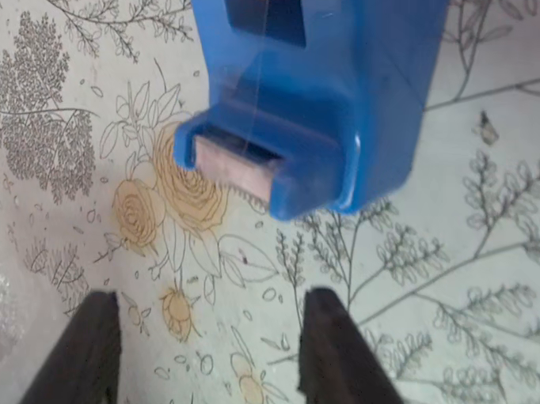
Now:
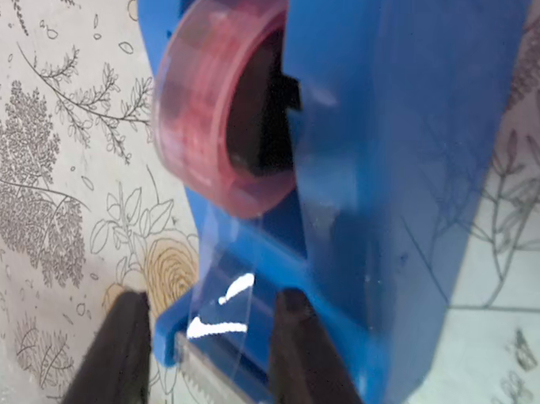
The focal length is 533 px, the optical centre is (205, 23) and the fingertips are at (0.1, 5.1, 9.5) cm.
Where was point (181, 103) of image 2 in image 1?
out of view
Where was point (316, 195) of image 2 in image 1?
out of view
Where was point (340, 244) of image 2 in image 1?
[336, 6]
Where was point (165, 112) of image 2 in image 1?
out of view
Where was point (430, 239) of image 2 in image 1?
[406, 56]
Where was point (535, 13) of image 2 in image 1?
out of view
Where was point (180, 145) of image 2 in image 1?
out of view
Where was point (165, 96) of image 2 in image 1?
out of view
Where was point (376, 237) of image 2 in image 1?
[363, 7]
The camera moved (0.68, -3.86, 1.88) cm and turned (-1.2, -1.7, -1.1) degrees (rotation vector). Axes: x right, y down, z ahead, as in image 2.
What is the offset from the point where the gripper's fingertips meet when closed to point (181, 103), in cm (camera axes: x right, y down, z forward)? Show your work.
Match in image 1: out of view, so can't triangulate
Estimated depth ≈ 8.4 cm
Right of the camera = (x − centre x) × depth ÷ focal length = (181 − 205) × 8.4 ÷ 533 = -0.4 cm
Down from the camera = (y − centre y) × depth ÷ focal length = (103 − 23) × 8.4 ÷ 533 = 1.3 cm
Offset = (right, down, depth) − fingertips = (-0.4, 1.3, 8.4) − (0.1, 5.1, 9.5) = (-0.5, -3.8, -1.1) cm
Would closing now pinch that exact spot? no
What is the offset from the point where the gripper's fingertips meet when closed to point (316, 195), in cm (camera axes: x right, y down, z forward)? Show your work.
Match in image 1: out of view, so can't triangulate
Estimated depth ≈ 8.6 cm
Right of the camera ≈ 1.8 cm
Down from the camera ≈ 2.6 cm
Offset = (right, down, depth) − fingertips = (1.8, 2.6, 8.6) − (0.1, 5.1, 9.5) = (1.7, -2.5, -0.9) cm
Would closing now pinch that exact spot? no
